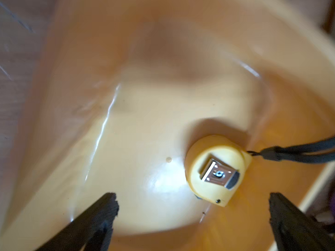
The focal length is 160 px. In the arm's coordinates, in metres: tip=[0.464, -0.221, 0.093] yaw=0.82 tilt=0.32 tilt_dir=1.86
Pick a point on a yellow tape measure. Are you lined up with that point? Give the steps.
Yellow tape measure: pixel (217, 169)
Going straight down, the gripper lands at: (178, 153)
Gap right in the image: about 0.032 m
Gap up in the image: about -0.007 m
Image right, in the arm's axes = (cos(yaw), sin(yaw)) = (cos(0.82), sin(0.82)) = (0.682, 0.731)
Image up, in the arm's axes = (-sin(yaw), cos(yaw)) = (-0.731, 0.682)
Move = gap right * image right + gap up * image up = 0.032 * (0.682, 0.731) + (-0.007) * (-0.731, 0.682) = (0.027, 0.019) m
Target = tip + move = (0.464, -0.221) + (0.027, 0.019) = (0.491, -0.202) m
Distance to move = sqrt(0.027^2 + 0.019^2) = 0.033 m
Lined up (within 0.02 m)? 0.033 >= 0.02, so no
